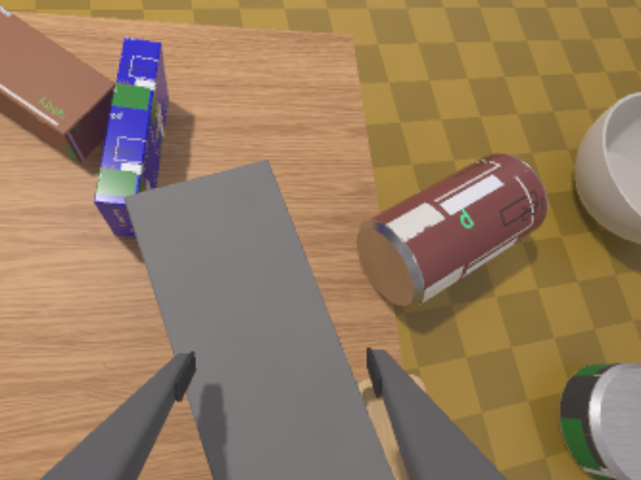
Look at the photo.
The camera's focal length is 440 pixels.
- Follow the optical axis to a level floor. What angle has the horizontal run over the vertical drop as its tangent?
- 23°
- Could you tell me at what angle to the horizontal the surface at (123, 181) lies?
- 0°
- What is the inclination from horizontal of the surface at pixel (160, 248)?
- 0°
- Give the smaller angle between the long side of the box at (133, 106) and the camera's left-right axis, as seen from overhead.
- 89°
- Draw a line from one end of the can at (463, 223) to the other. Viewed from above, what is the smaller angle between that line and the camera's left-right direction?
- 32°
